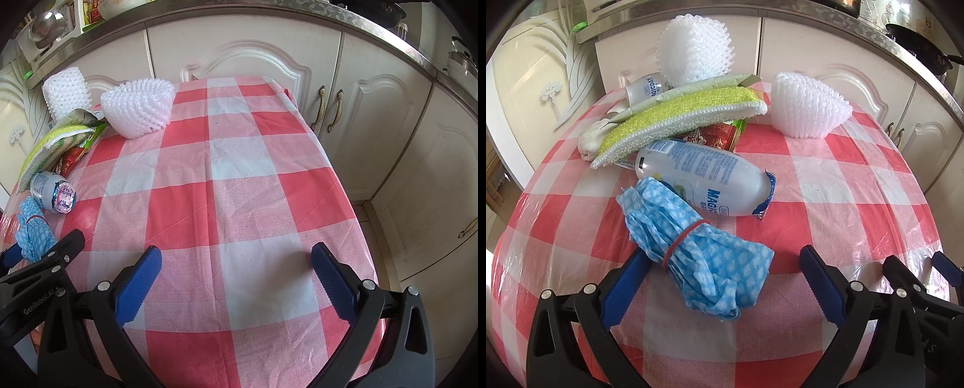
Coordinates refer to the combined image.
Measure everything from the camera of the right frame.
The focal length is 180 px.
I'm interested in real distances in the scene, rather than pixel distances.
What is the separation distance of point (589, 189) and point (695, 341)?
16.2 centimetres

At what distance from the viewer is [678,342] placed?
0.080m

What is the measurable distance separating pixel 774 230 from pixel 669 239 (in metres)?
0.074

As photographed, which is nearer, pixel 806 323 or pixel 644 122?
pixel 806 323

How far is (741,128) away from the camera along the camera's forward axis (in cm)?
17.4

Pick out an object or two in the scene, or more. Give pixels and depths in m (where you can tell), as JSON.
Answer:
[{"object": "red-and-white checked tablecloth", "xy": [829, 185], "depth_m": 0.152}, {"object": "stone counter", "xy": [904, 51]}, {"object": "red snack wrapper", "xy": [719, 137], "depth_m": 0.153}, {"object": "white drink bottle", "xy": [707, 176], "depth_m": 0.103}]

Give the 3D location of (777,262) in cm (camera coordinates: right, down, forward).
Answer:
(3.3, 4.2, 11.2)

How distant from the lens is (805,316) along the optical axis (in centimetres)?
8.9

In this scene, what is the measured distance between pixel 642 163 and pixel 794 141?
0.157 metres

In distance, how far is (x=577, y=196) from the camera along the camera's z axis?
0.461 feet

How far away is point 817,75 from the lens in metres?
0.289

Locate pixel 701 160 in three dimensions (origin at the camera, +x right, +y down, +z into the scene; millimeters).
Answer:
(-15, -22, 106)

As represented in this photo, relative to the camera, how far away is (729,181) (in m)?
0.101

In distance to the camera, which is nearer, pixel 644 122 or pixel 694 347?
pixel 694 347

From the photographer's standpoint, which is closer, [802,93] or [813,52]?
[802,93]

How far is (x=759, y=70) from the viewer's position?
311 millimetres

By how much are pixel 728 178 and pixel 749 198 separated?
0.017 metres

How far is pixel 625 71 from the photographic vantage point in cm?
32.0
